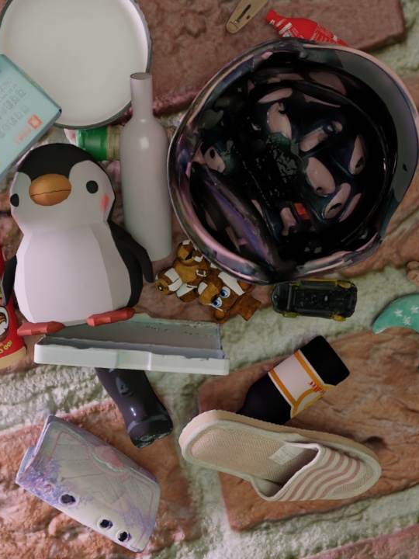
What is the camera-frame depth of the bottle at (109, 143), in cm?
76.7
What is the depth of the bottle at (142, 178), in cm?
73.5
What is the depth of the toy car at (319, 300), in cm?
83.3
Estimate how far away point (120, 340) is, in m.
0.746
